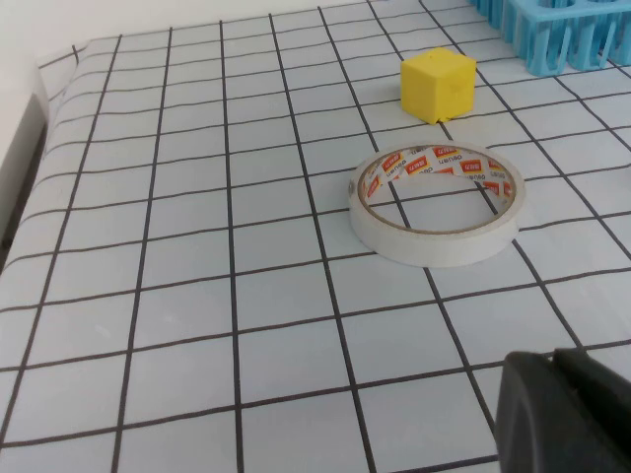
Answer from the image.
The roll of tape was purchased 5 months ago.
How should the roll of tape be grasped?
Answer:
Gently, by its rim
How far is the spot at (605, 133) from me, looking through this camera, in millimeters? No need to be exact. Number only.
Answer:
387
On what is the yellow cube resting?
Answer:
A white surface with dark grid lines
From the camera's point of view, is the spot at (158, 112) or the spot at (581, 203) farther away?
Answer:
spot at (158, 112)
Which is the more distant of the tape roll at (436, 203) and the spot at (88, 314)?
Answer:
tape roll at (436, 203)
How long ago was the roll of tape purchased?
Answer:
The roll of tape was purchased 5 months ago.
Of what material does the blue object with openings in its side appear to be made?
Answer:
The blue object appears to be made of plastic.
